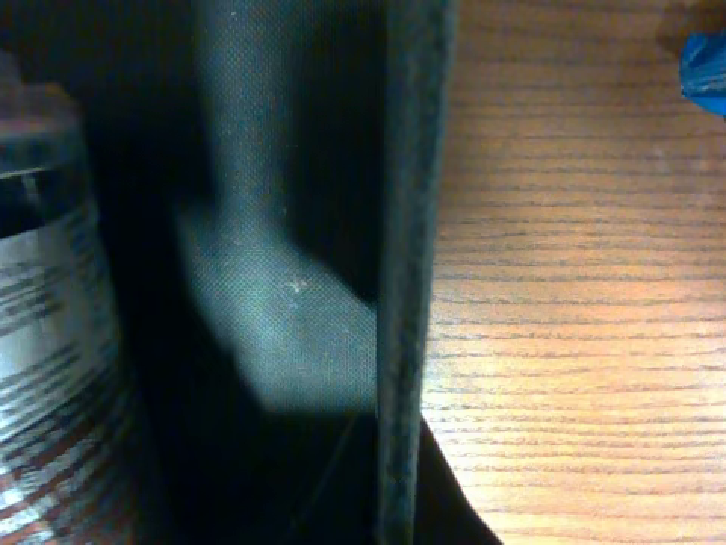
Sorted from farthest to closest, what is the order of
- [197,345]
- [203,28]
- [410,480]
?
1. [197,345]
2. [203,28]
3. [410,480]

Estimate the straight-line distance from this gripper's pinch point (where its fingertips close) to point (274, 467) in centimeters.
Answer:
5.5

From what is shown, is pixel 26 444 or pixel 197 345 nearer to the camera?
pixel 26 444

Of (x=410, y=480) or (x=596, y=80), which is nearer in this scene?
(x=410, y=480)

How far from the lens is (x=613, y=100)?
0.356 feet

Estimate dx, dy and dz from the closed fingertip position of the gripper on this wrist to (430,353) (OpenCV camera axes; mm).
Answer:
(15, -13, 33)

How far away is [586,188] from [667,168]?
20 millimetres

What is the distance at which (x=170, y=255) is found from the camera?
118 mm

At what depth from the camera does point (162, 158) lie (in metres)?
0.11

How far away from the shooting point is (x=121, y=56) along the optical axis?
0.339ft

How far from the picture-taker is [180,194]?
11.3 centimetres

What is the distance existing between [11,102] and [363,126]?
0.214ft

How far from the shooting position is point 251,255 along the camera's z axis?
0.12 meters

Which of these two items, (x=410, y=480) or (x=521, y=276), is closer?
(x=410, y=480)

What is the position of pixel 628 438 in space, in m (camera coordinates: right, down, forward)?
(0.077, 0.048, 0.140)

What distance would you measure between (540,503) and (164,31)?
15.9 cm

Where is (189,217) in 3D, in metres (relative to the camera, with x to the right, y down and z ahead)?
(-0.040, -0.013, 0.115)

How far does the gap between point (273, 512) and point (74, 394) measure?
0.256 feet

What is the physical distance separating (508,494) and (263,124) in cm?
12.3

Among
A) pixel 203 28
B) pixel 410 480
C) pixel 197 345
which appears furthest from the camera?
pixel 197 345

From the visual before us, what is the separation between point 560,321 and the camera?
0.13 meters

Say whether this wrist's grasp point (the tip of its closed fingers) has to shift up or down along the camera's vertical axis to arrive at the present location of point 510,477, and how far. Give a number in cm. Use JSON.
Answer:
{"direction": "down", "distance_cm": 2.6}

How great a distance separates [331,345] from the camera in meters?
0.13

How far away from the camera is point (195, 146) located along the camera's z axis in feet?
0.36

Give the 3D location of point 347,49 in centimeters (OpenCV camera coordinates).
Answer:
(-0.3, -4.7, 10.4)

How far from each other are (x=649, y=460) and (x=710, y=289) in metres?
0.06

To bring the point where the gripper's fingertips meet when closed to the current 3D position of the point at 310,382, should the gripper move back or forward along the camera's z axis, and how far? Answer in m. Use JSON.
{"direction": "forward", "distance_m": 0.035}
